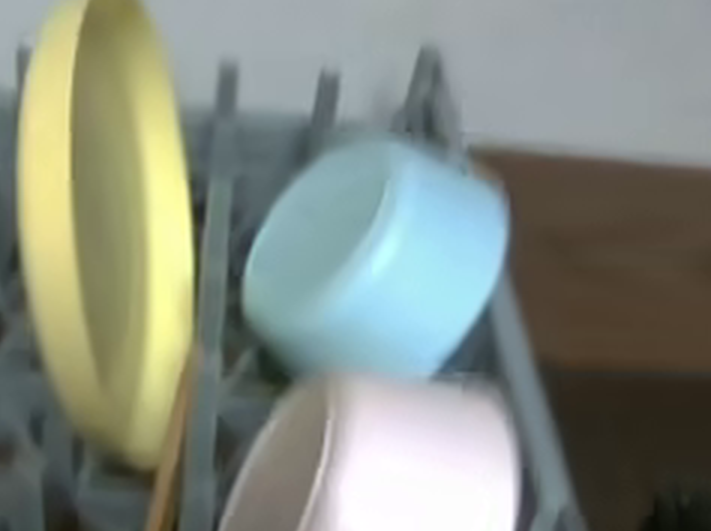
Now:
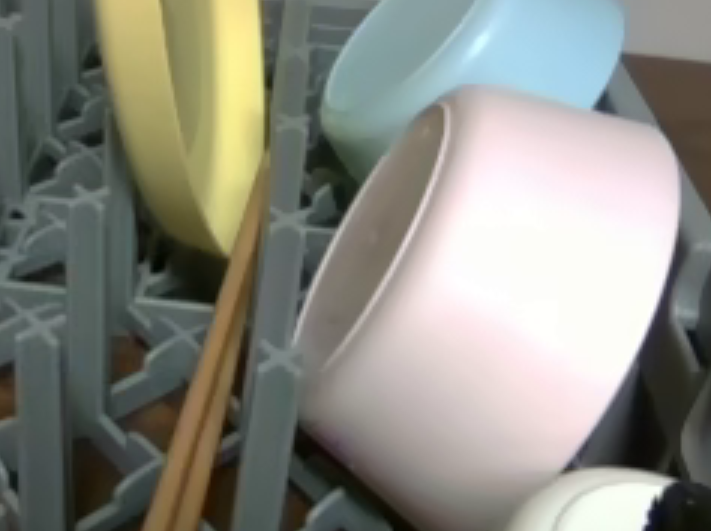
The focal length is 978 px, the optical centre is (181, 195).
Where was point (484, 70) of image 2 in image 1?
[376, 304]
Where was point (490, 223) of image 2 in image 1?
out of view
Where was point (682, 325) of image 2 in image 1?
out of view
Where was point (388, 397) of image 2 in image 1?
out of view
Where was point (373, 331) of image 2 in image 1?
out of view
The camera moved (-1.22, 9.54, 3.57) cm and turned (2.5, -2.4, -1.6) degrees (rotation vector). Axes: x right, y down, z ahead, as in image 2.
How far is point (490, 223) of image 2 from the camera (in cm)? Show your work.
In image 1: out of view, so can't triangulate
Depth ≈ 20.7 cm
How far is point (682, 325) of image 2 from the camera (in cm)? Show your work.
In image 1: out of view, so can't triangulate
Depth ≈ 25.0 cm
